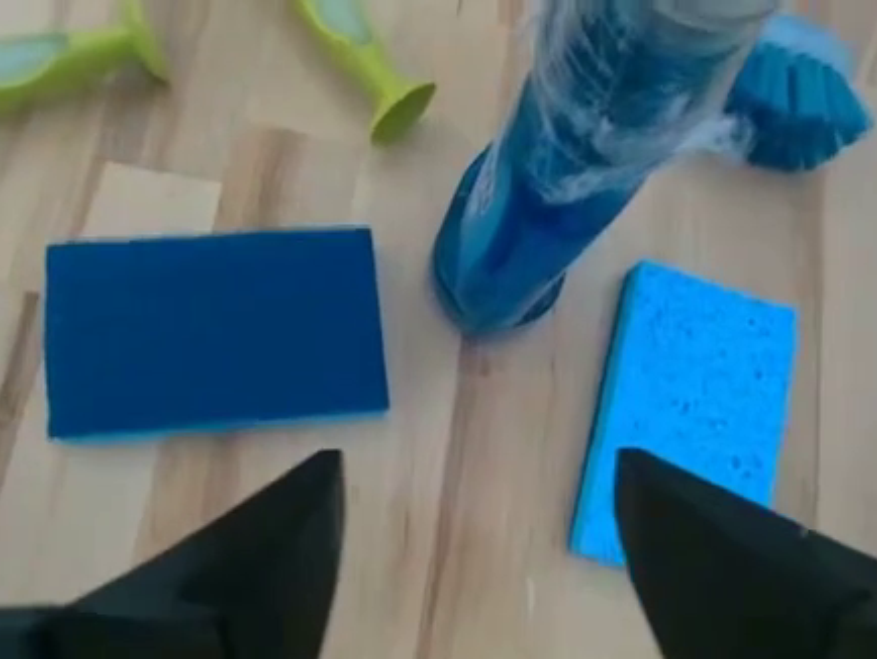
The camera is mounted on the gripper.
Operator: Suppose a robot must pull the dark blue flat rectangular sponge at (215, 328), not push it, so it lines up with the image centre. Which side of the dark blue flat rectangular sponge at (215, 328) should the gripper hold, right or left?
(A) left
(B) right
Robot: B
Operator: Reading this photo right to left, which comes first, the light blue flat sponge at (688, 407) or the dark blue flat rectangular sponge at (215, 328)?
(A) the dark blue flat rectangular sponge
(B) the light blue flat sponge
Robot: B
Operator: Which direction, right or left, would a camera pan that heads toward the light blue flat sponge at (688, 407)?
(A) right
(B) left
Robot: A
